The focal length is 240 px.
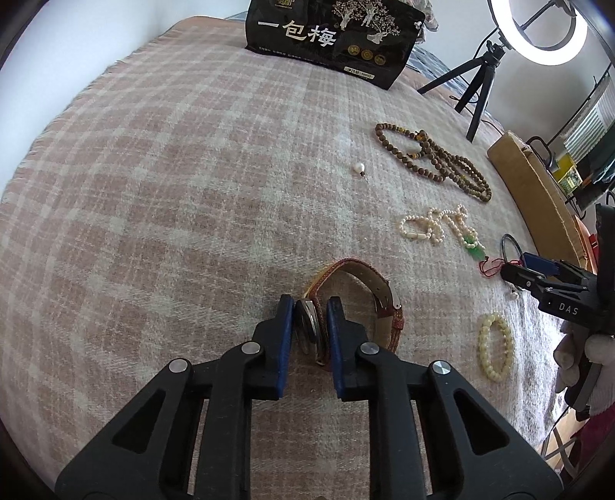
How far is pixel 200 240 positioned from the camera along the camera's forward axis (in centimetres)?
12.3

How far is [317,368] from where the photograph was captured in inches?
4.39

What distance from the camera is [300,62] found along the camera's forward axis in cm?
26.1

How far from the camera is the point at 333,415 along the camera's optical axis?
0.101 meters

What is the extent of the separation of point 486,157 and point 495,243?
20.0cm

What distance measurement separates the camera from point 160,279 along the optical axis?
107 mm

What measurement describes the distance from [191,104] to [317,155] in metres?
0.127

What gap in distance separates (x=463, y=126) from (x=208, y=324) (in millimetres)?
486

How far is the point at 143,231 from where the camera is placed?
114 millimetres

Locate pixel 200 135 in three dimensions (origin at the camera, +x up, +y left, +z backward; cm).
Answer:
(8.2, 8.1, -15.4)

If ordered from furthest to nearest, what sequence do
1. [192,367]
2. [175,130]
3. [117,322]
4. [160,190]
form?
[175,130] → [160,190] → [117,322] → [192,367]

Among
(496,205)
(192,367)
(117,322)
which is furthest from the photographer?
(496,205)

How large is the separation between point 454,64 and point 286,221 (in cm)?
187.1

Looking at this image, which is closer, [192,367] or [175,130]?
[192,367]

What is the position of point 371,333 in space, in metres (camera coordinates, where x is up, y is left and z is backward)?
(-0.052, -0.037, -0.126)

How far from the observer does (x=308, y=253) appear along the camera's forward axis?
13.7cm

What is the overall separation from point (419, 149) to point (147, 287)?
0.273 metres

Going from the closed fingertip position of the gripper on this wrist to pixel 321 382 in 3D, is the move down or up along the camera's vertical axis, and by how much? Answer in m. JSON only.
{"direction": "down", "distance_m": 0.038}

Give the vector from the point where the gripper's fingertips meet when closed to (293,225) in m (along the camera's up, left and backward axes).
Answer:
(0.045, 0.008, -0.011)

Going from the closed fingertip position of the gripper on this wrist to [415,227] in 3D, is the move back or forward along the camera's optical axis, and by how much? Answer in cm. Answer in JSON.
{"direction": "forward", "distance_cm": 3.9}

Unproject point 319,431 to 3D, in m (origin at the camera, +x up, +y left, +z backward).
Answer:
(-0.099, -0.006, -0.095)

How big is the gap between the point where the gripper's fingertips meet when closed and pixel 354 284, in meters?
0.030

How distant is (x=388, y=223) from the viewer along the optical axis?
0.163m

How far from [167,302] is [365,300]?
110 millimetres

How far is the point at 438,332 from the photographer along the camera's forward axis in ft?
0.447

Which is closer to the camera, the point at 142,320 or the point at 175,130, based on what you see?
the point at 142,320
